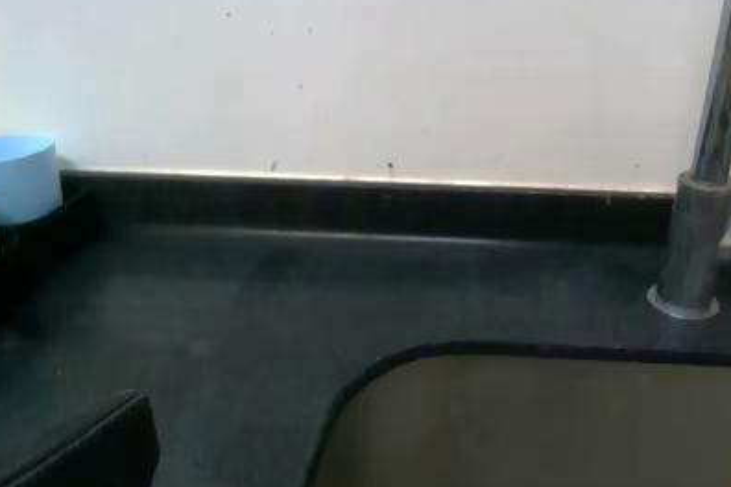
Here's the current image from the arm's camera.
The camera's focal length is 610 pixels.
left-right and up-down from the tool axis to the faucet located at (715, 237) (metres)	right: 0.172 and down: 0.120
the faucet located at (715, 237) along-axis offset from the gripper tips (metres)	0.283
